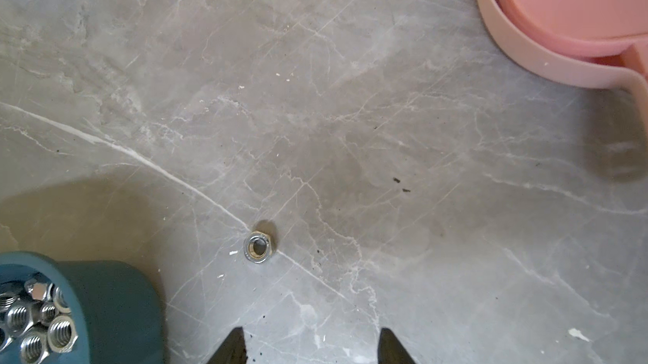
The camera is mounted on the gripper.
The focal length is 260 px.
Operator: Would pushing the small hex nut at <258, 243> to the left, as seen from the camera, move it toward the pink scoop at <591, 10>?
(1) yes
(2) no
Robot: (2)
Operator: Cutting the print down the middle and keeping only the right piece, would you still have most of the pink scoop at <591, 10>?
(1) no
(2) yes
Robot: (2)
